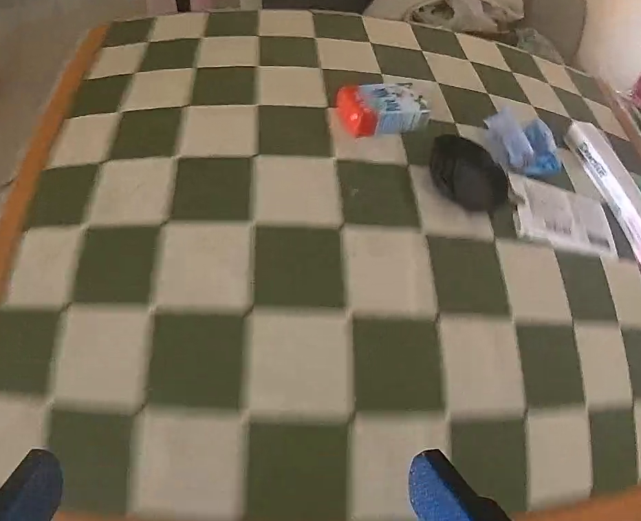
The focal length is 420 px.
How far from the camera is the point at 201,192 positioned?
0.344 meters

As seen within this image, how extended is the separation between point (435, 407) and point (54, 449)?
0.886ft

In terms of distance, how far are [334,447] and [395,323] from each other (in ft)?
0.330

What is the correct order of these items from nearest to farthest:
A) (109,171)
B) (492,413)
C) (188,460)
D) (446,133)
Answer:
1. (188,460)
2. (492,413)
3. (109,171)
4. (446,133)

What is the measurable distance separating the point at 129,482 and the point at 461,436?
0.231 m

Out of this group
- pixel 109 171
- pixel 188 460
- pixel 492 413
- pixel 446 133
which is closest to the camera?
pixel 188 460

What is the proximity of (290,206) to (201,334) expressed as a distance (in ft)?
0.428

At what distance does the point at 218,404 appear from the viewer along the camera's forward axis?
10.17 inches

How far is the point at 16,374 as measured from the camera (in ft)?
0.796

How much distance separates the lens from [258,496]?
0.762 ft

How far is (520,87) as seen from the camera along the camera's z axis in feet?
1.684

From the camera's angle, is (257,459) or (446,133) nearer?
(257,459)

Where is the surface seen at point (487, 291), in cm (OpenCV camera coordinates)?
(14.1, 2.1, 33.3)

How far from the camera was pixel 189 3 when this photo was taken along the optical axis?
3.720 feet

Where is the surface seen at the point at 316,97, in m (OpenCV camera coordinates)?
(0.002, -0.174, 0.427)

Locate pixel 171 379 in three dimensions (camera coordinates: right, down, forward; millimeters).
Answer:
(-99, 80, 262)

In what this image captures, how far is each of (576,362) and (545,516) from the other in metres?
0.132

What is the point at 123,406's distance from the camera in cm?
24.7

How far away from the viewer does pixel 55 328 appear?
266mm

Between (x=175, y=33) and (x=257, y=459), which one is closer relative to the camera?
(x=257, y=459)

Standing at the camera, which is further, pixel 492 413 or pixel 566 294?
pixel 566 294

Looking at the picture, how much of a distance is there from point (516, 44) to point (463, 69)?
1.947ft

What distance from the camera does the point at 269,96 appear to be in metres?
0.420
